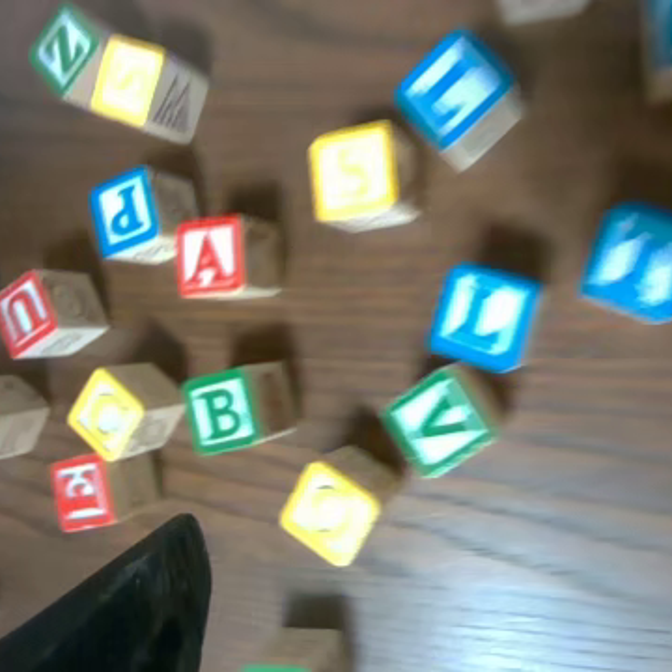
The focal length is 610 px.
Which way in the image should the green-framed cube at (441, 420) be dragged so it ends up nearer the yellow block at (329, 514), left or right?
left

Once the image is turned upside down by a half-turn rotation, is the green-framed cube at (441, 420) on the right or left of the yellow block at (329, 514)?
left

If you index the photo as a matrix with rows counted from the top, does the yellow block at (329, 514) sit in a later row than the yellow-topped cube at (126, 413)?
yes

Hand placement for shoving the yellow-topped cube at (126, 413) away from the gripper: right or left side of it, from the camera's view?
right

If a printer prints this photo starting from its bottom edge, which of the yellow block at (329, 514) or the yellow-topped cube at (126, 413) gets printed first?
the yellow block

